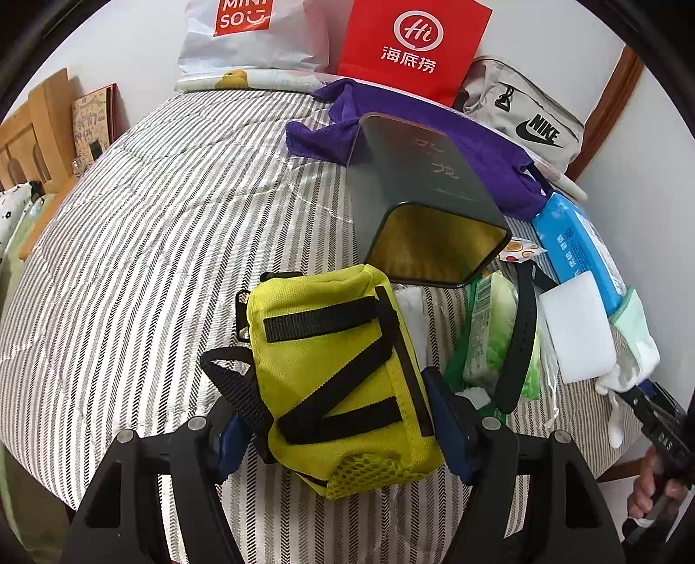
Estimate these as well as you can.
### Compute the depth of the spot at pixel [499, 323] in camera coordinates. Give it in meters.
About 0.131 meters

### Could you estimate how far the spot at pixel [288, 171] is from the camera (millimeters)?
About 202 millimeters

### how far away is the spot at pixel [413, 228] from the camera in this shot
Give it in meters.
About 0.124 meters

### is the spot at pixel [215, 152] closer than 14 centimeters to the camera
No

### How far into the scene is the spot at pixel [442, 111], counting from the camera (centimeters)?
About 31.9 centimeters

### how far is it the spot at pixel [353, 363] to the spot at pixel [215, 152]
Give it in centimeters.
About 23.0 centimeters

